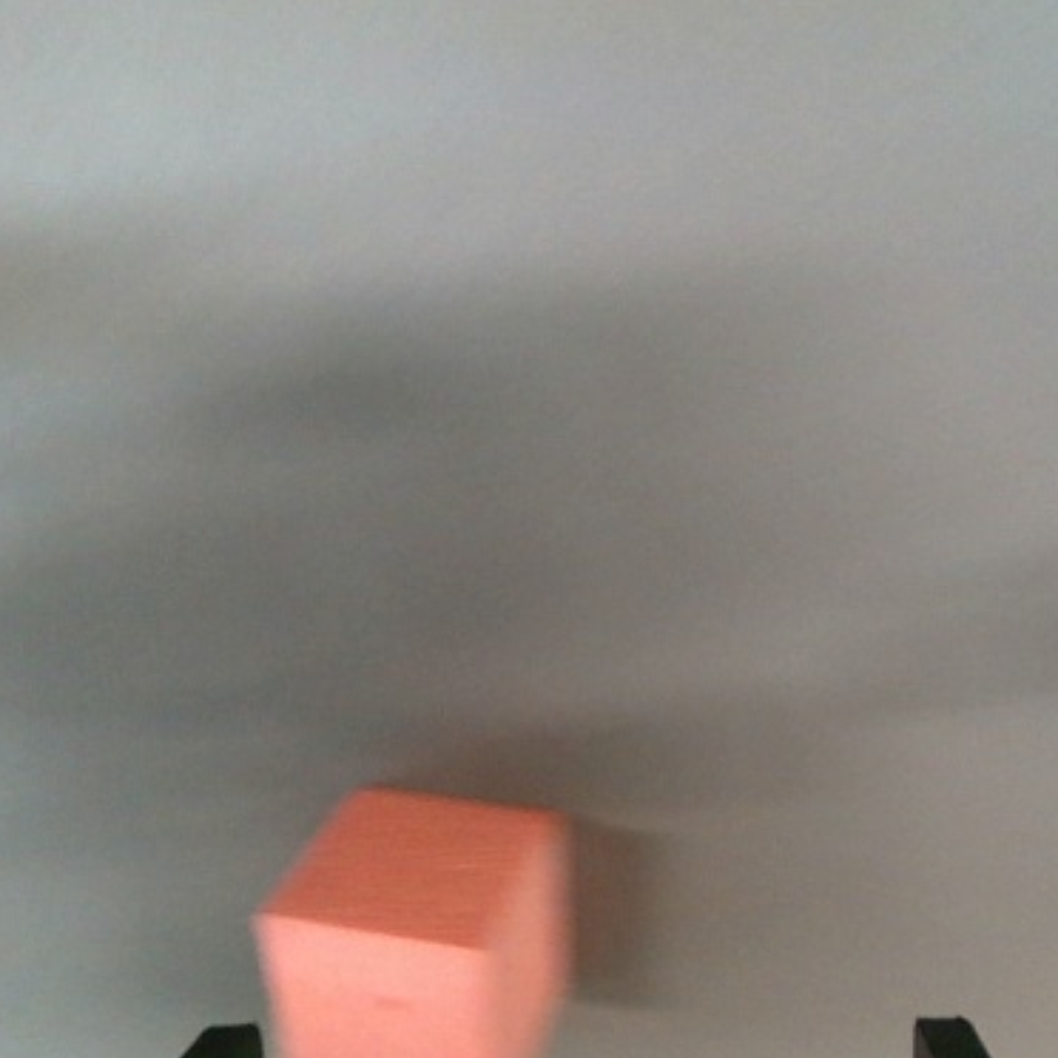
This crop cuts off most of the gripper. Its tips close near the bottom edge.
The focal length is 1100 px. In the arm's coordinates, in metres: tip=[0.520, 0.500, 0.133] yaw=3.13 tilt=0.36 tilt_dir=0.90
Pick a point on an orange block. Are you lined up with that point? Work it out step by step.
Orange block: at (413, 937)
Going straight down, the gripper lands at: (730, 675)
Gap right in the picture ≈ -0.063 m
Gap up in the picture ≈ -0.042 m
Picture right, in the arm's axes = (cos(yaw), sin(yaw)) = (cos(3.13), sin(3.13)) = (-1.000, 0.012)
Picture up, in the arm's axes = (-sin(yaw), cos(yaw)) = (-0.012, -1.000)
Move = gap right * picture right + gap up * picture up = -0.063 * (-1.000, 0.012) + (-0.042) * (-0.012, -1.000) = (0.064, 0.041) m
New position = tip + move = (0.520, 0.500) + (0.064, 0.041) = (0.584, 0.541) m
Length of the move = sqrt(0.064^2 + 0.041^2) = 0.076 m
Lined up (within 0.02 m)? 0.076 >= 0.02, so no
